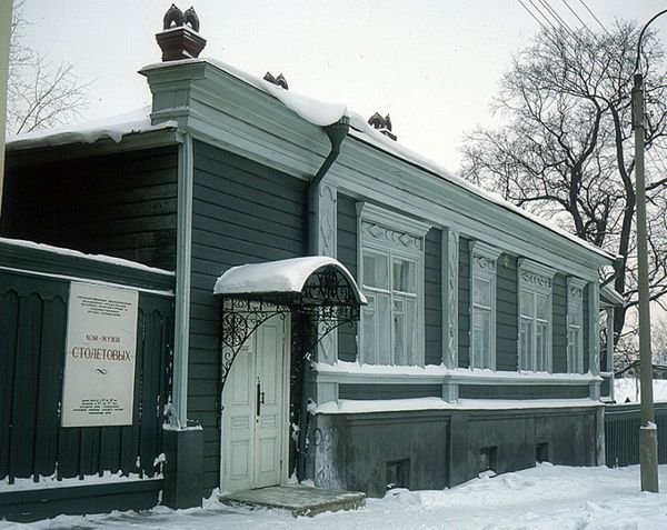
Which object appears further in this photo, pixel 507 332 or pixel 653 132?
pixel 653 132

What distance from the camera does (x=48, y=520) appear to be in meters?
7.19

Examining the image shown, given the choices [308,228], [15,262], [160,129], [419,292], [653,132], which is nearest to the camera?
[15,262]

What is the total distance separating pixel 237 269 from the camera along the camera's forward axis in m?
9.34

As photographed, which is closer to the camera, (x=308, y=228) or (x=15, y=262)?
(x=15, y=262)

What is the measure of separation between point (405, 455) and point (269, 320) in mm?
3447

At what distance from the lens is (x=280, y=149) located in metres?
10.2

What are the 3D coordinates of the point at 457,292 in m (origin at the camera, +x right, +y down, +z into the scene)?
(1.94, 0.44, 14.27)

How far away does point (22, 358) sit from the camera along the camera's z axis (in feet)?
23.3

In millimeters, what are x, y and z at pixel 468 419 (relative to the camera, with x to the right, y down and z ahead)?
(2117, 2422, 14266)

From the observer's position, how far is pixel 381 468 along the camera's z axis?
38.3 ft

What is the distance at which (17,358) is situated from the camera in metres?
7.07

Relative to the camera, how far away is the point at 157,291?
27.9ft

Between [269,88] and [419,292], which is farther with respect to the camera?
[419,292]

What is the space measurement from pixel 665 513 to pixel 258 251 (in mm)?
5367

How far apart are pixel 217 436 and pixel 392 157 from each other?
458cm

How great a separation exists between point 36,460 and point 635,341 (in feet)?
114

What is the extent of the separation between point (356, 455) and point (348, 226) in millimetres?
2863

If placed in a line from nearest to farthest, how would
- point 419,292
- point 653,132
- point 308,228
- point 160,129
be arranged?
point 160,129 → point 308,228 → point 419,292 → point 653,132

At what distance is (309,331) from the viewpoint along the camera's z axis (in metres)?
10.5

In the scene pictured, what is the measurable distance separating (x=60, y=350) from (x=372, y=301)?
5.49m

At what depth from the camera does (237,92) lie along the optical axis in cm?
915

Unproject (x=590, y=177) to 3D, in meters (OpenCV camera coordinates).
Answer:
(9.54, -3.26, 33.75)
